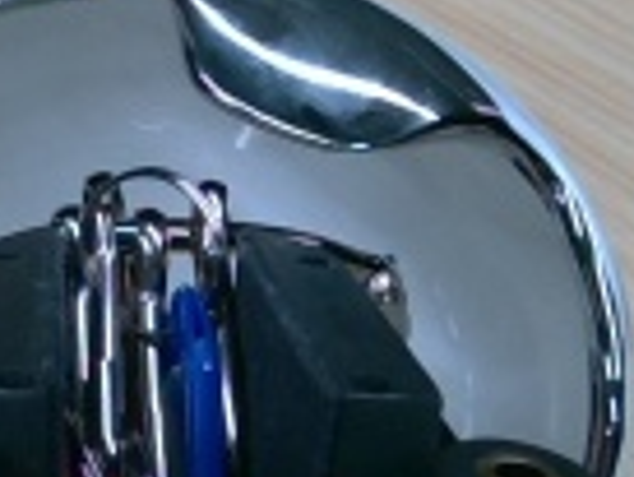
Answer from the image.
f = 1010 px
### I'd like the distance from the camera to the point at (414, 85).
Roughly 5.5 in from the viewpoint.

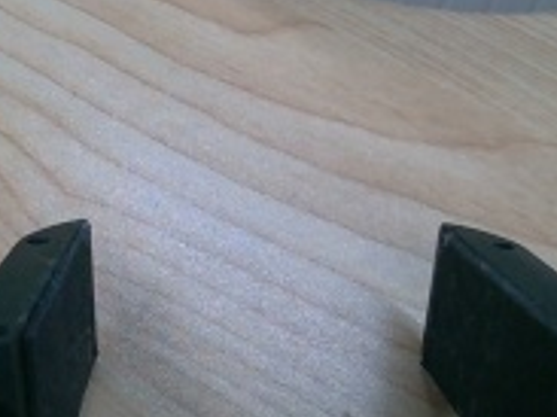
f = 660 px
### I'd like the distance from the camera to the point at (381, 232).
Roughly 4.8 in from the viewpoint.

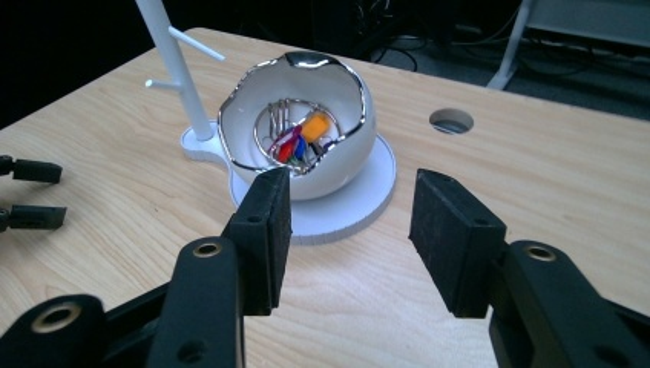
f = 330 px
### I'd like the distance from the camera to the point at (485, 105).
Roughly 15.8 in from the viewpoint.

